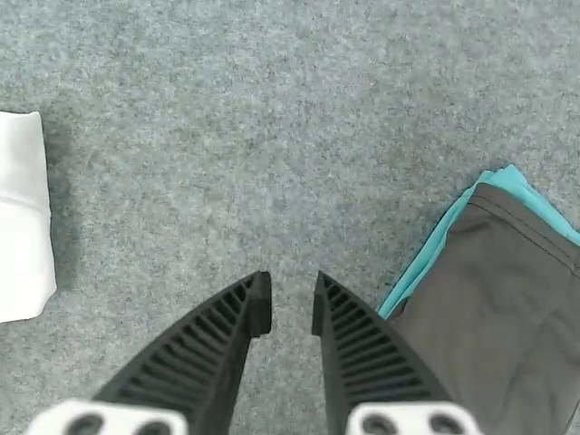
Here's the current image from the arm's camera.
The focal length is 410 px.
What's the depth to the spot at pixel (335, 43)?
319mm.
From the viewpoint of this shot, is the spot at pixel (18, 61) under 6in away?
Nope
